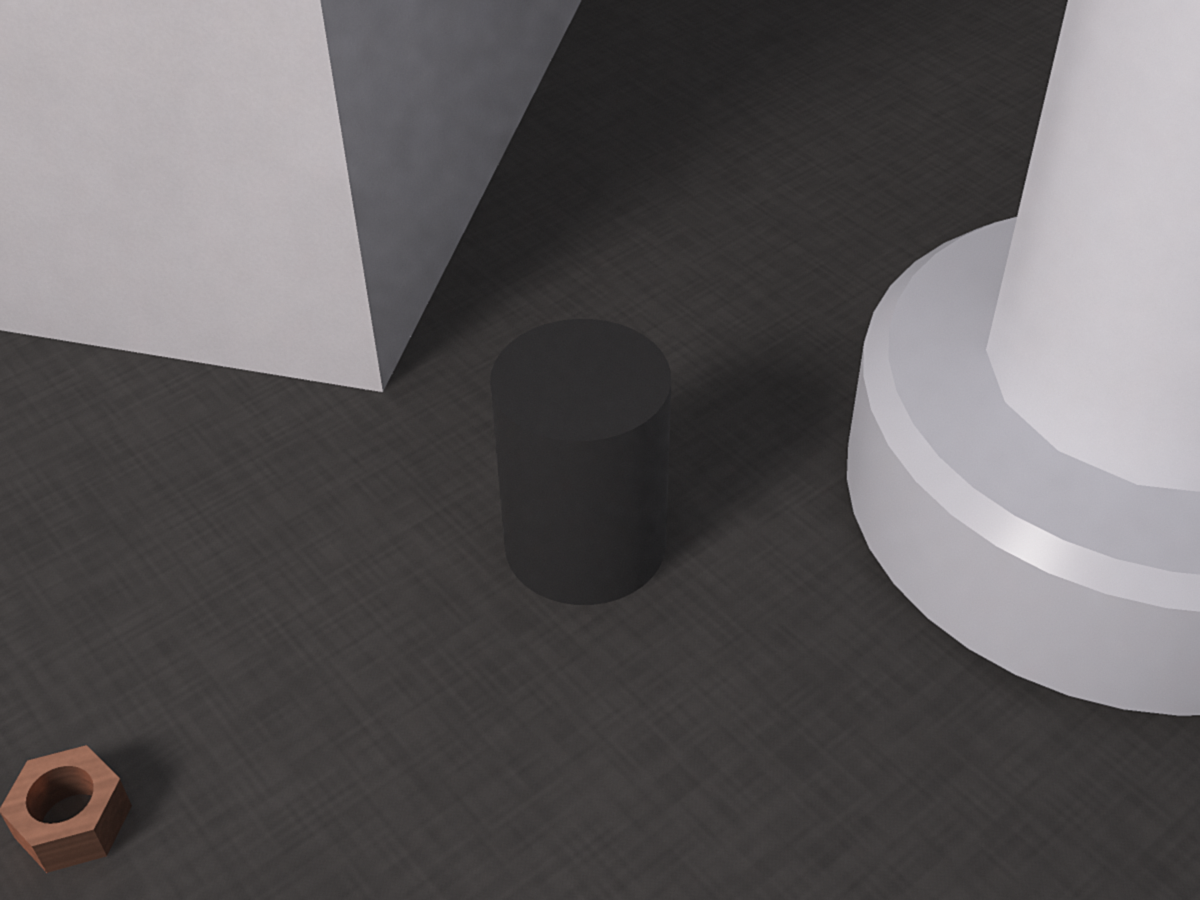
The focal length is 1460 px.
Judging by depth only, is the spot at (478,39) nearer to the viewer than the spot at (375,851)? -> No.
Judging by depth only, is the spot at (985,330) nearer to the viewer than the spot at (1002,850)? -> No.
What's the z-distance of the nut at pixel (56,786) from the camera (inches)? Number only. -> 9.3
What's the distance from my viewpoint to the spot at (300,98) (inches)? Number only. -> 10.2
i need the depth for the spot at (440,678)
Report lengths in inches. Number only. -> 10.1
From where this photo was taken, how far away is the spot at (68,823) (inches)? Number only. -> 8.9
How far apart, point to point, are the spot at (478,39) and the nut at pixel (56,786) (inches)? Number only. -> 7.4
